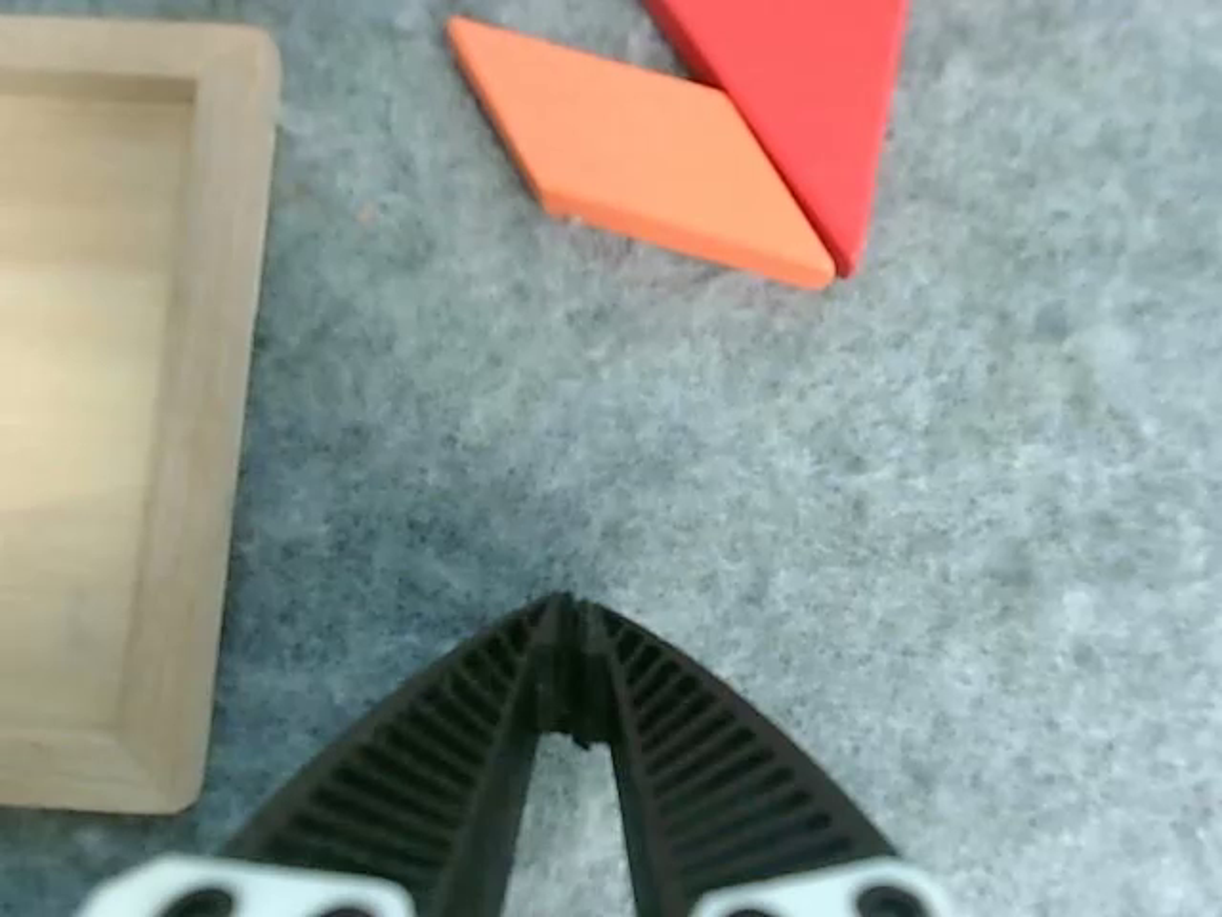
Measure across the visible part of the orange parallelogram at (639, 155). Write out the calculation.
True size ≈ 2.6 cm
Edges: (617, 231), (663, 75)
Apparent size = √((663 − 617)² + (231 − 75)²) = 163 px
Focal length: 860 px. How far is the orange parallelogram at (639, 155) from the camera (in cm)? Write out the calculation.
Distance = focal length × true size ÷ apparent size = 860 × 2.6 ÷ 163 = 13.7 cm
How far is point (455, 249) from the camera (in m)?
0.14
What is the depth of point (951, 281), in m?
0.14
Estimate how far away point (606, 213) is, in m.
0.14
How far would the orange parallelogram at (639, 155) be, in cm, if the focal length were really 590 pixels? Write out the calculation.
Distance = focal length × true size ÷ apparent size = 590 × 2.6 ÷ 163 = 9.4 cm
